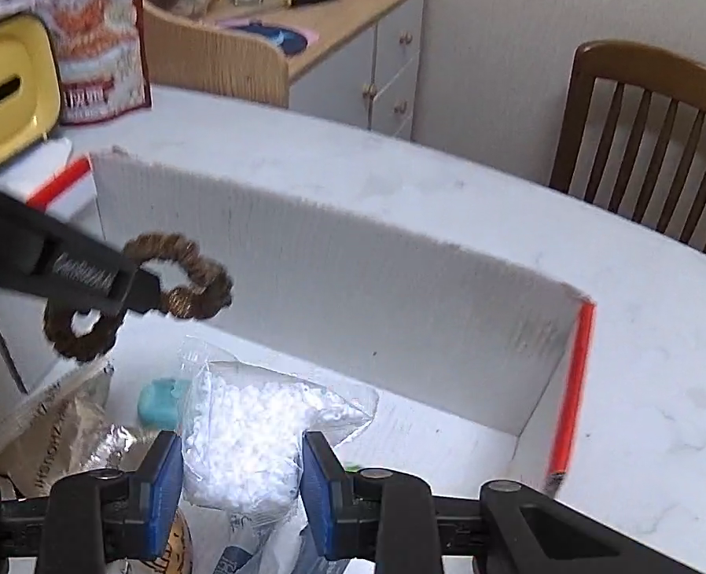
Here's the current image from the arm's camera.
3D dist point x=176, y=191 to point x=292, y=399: 19.2 centimetres
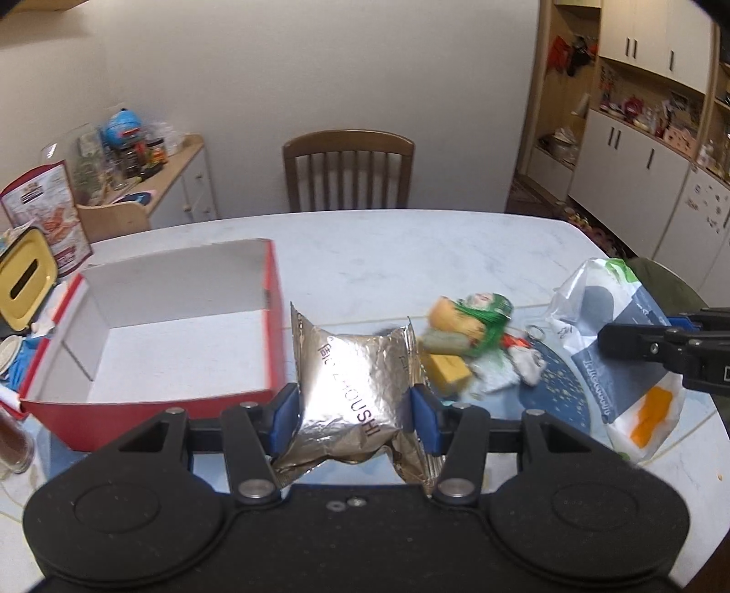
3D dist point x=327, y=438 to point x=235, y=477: 7.1 centimetres
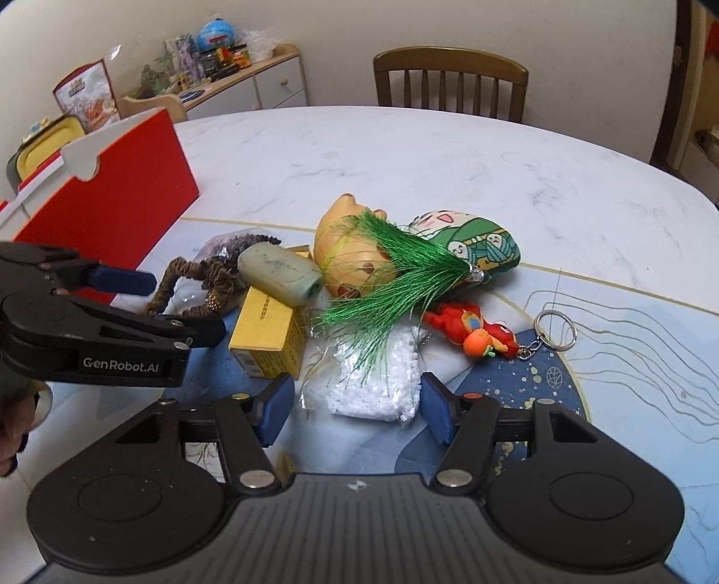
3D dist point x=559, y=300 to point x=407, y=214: 13.3 centimetres
